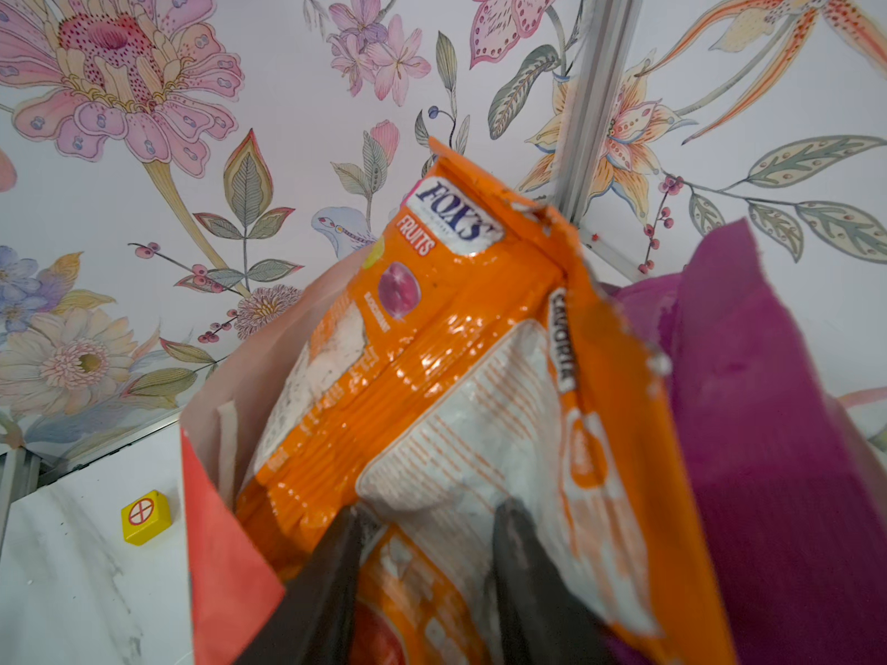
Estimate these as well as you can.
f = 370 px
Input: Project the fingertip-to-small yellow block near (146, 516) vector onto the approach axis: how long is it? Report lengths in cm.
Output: About 15.5 cm.
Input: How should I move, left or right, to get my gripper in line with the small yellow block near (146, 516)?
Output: Left.
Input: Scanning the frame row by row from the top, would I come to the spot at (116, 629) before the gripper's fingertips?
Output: No.
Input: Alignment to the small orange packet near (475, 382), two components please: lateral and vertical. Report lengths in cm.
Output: Right by 1.1 cm, up by 4.0 cm.
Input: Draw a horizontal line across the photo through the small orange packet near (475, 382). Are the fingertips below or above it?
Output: Below.
